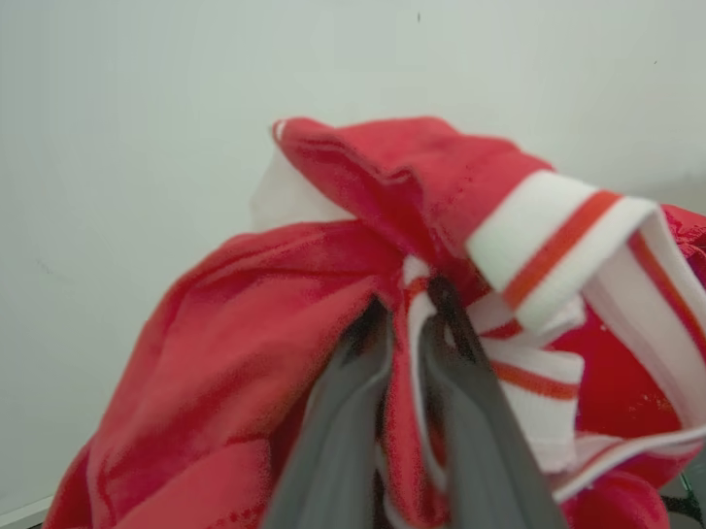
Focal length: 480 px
<question>please estimate depth for the spot at pixel (229,218)
I need it in inches. Just the number.</question>
<answer>20.9</answer>
<question>Taking the spot at pixel (217,207) as the closer one, how much farther is the spot at pixel (693,143)? I need it in inches. Just the number.</question>
<answer>19.4</answer>
<question>Compute the depth of the spot at pixel (570,112) in camera coordinates. I need it in inches. Just the number.</question>
<answer>29.3</answer>
<question>How far do you reckon the spot at pixel (693,143) is from the spot at pixel (493,102)? I need it in inches. Just the number.</question>
<answer>27.2</answer>
<question>Pick the farther one: the spot at pixel (493,102) or the spot at pixel (28,346).</question>
<answer>spot at pixel (493,102)</answer>
<question>Estimate depth: the spot at pixel (38,428). I need it in inches. Just the number.</question>
<answer>21.0</answer>
<question>I want to know how far the spot at pixel (38,428) is from the spot at pixel (217,207). I need it in inches. Just the number.</question>
<answer>12.1</answer>
